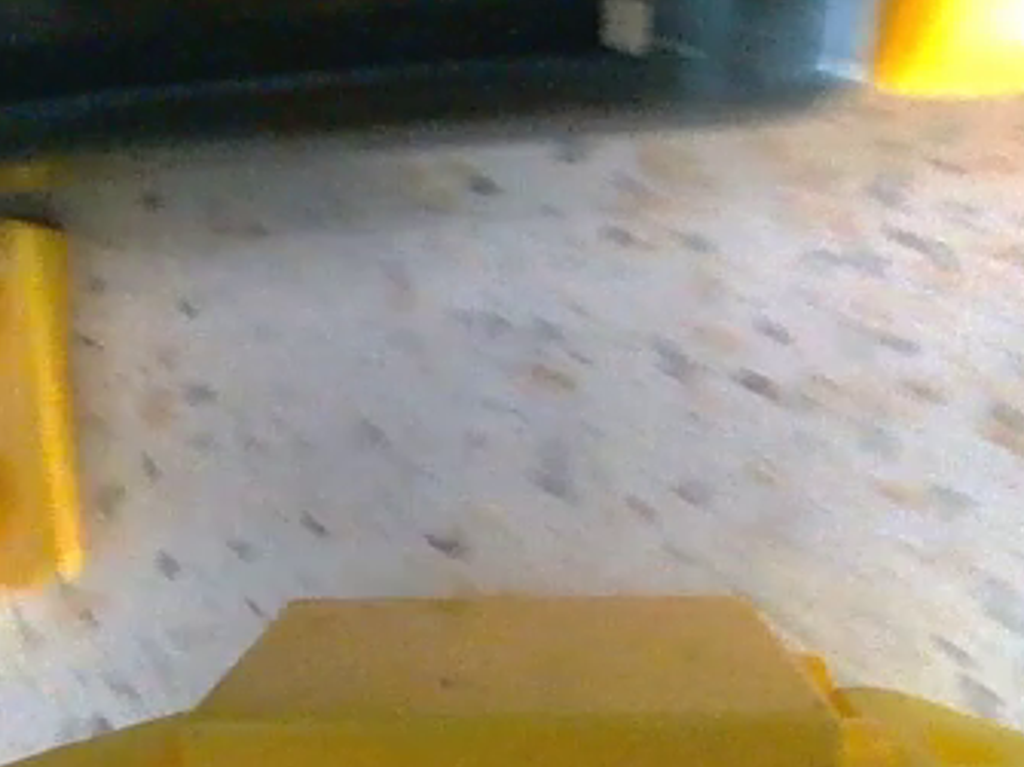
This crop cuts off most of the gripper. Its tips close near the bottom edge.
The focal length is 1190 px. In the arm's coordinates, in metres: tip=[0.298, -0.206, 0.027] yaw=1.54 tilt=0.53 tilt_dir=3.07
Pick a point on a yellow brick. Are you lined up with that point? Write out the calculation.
Yellow brick: at (502, 741)
Where the gripper would land: (547, 762)
Offset right in the picture: about -0.002 m
Offset up in the picture: about 0.010 m
Picture right, in the arm's axes = (cos(yaw), sin(yaw)) = (cos(1.54), sin(1.54)) = (0.031, 1.000)
Picture up, in the arm's axes = (-sin(yaw), cos(yaw)) = (-1.000, 0.031)
Move = offset right * picture right + offset up * picture up = -0.002 * (0.031, 1.000) + 0.010 * (-1.000, 0.031) = (-0.010, -0.002) m
Goal = tip + move = (0.298, -0.206) + (-0.010, -0.002) = (0.288, -0.208) m
Length of the move = sqrt((-0.010)^2 + (-0.002)^2) = 0.010 m
Lined up (within 0.02 m)? 0.010 < 0.02, so yes
